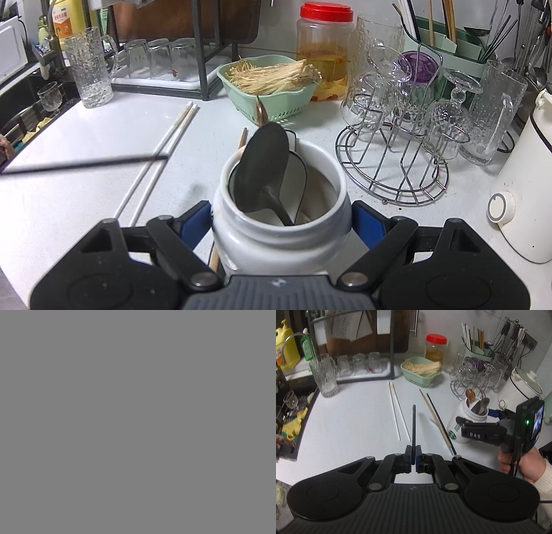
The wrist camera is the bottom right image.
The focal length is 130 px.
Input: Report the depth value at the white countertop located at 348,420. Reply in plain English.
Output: The camera is separated from the white countertop located at 348,420 by 37.1 cm.
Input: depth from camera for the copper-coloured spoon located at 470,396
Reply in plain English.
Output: In camera coordinates, the copper-coloured spoon located at 470,396 has a depth of 27.7 cm.
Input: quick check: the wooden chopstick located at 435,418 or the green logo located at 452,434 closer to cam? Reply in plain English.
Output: In the depth comparison of the wooden chopstick located at 435,418 and the green logo located at 452,434, the closer one is the green logo.
